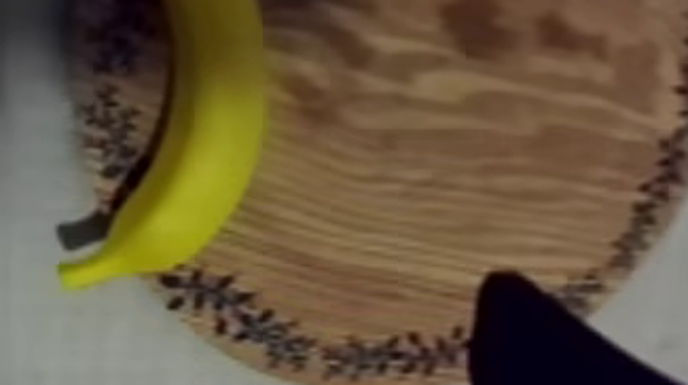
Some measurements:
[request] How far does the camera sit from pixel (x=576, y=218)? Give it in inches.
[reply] Pixel (x=576, y=218) sits about 14.8 inches away.
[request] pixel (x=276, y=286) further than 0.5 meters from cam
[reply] No.
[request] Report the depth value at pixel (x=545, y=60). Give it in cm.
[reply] 34.3 centimeters.
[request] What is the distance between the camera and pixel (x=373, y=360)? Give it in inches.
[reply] Pixel (x=373, y=360) sits about 14.0 inches away.
